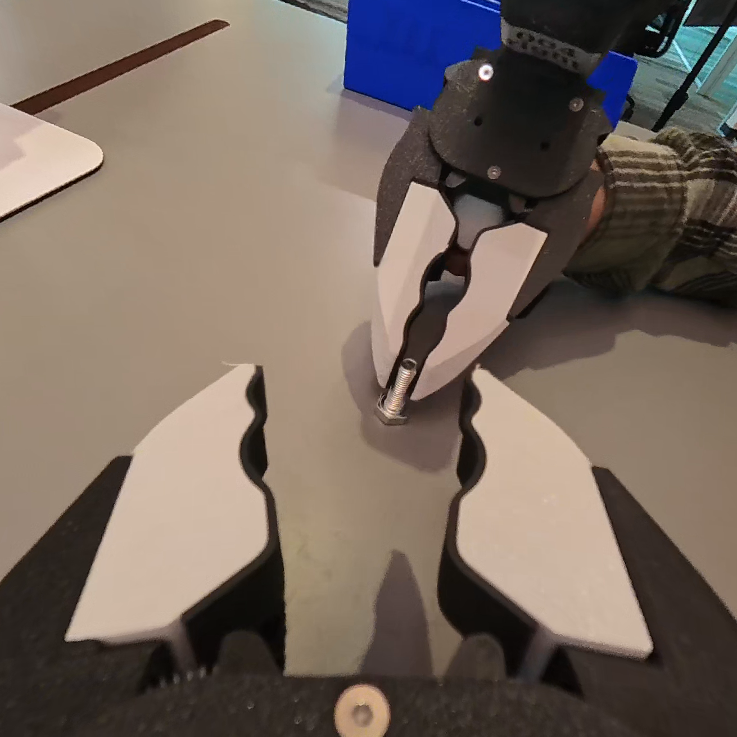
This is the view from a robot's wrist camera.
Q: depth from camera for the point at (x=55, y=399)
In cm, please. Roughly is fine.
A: 20 centimetres
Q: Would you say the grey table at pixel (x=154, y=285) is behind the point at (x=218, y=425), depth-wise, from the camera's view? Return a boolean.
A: true
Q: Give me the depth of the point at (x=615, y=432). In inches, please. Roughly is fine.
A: 10 inches
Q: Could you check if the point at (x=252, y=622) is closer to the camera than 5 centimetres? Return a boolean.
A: false
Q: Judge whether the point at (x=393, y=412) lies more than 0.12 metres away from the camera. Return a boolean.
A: true
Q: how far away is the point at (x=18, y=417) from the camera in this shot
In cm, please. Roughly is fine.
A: 19 centimetres
